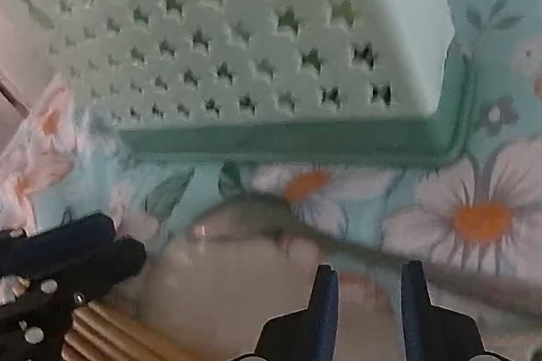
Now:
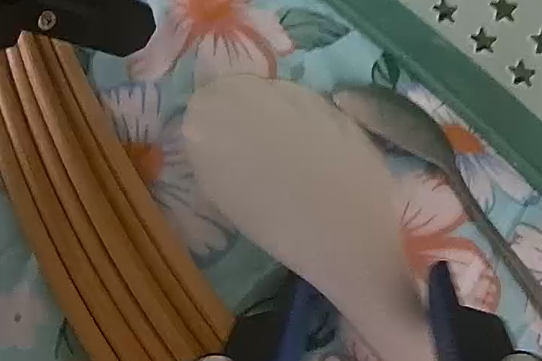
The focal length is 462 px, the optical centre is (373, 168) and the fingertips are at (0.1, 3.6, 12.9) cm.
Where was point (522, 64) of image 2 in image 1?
[280, 94]
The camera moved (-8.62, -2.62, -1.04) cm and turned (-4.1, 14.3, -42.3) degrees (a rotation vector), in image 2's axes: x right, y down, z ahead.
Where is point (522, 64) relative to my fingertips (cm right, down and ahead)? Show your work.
In image 1: (280, 94)
Lens distortion: small
Without the rotation = (280, 94) rotated by (4.1, -14.3, 42.3) degrees = (255, -34)
Parallax in x = 255 - 522 = -267 px
Pixels from centre = 255 - 373 = -118 px
Depth = (focal length * move right - pixels from centre * move ahead) / parallax = (462 * (-8.62) - (-118) * (-1.04)) / (-267) = (-3982.44 - 122.72) / (-267) = -4105.16 / (-267) = 15.4 cm
Right of the camera ≈ 5.3 cm
Down from the camera ≈ -3.7 cm
From the fingertips = (right, down, depth) - fingertips = (5.3, -3.7, 15.4) - (0.1, 3.6, 12.9) = (5.2, -7.3, 2.5) cm
Between the fingers? no
